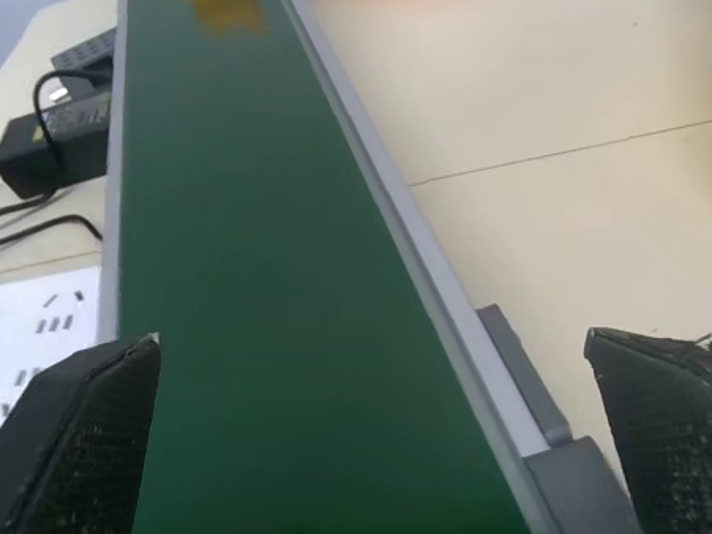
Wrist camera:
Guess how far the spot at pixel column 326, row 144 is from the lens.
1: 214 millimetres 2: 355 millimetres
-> 1: 214 millimetres
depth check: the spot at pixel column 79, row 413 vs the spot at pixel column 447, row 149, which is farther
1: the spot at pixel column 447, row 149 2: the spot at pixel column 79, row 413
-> 1: the spot at pixel column 447, row 149
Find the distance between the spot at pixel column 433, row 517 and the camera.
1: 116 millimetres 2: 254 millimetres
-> 1: 116 millimetres
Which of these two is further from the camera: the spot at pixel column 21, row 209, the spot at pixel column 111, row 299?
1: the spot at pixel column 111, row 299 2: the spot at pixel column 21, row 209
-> 2: the spot at pixel column 21, row 209
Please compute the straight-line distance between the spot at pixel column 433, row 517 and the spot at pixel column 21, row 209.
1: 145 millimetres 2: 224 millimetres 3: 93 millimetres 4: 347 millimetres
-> 4: 347 millimetres
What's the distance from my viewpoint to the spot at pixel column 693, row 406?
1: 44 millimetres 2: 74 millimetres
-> 2: 74 millimetres
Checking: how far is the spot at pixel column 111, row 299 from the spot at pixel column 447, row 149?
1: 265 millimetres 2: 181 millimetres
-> 2: 181 millimetres
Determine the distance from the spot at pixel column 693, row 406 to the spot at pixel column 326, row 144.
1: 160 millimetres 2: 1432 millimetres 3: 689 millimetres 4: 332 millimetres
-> 1: 160 millimetres
